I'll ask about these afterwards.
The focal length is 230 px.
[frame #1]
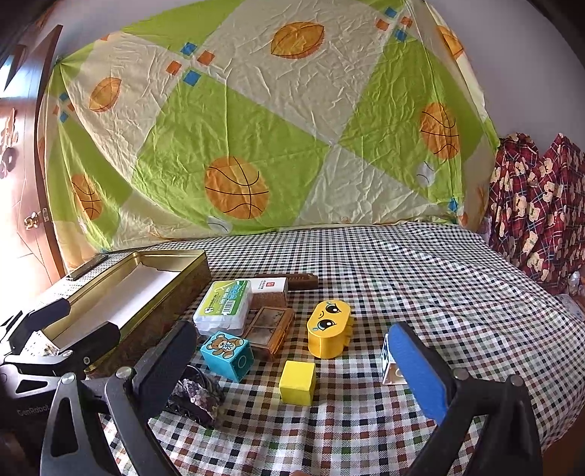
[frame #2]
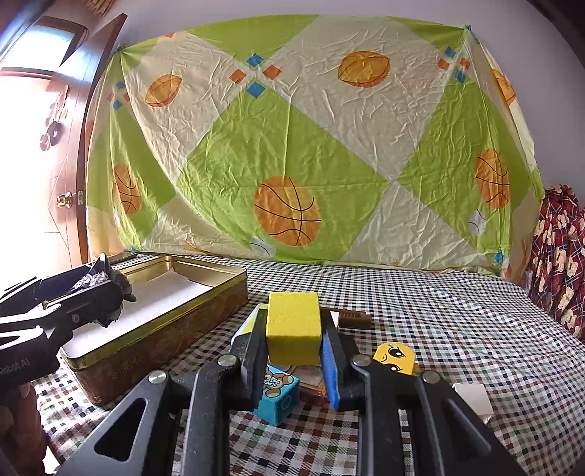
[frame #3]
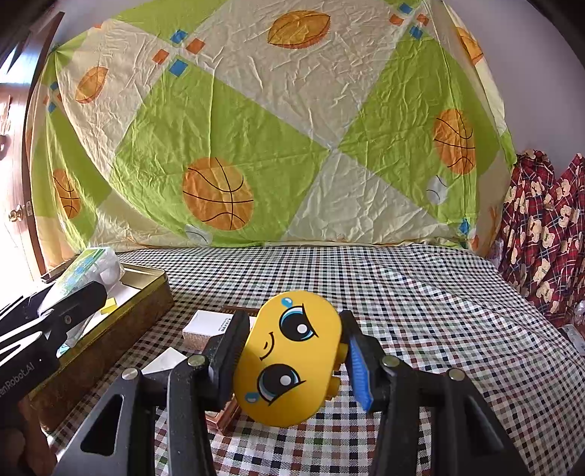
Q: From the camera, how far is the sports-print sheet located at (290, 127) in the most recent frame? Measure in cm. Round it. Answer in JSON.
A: {"result_cm": 42}
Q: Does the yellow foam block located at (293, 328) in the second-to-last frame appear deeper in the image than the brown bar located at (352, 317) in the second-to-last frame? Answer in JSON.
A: {"result": false}
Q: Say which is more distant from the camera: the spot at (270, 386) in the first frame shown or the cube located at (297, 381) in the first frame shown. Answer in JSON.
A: {"result": "spot at (270, 386) in the first frame shown"}
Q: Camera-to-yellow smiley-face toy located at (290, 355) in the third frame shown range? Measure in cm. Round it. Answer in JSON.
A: {"result_cm": 8}
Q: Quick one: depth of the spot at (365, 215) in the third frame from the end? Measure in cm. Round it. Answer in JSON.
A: {"result_cm": 56}
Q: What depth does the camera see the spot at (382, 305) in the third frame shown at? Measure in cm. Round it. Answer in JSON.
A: {"result_cm": 29}
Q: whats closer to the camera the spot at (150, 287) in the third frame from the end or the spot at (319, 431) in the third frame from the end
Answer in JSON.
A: {"result": "spot at (319, 431) in the third frame from the end"}
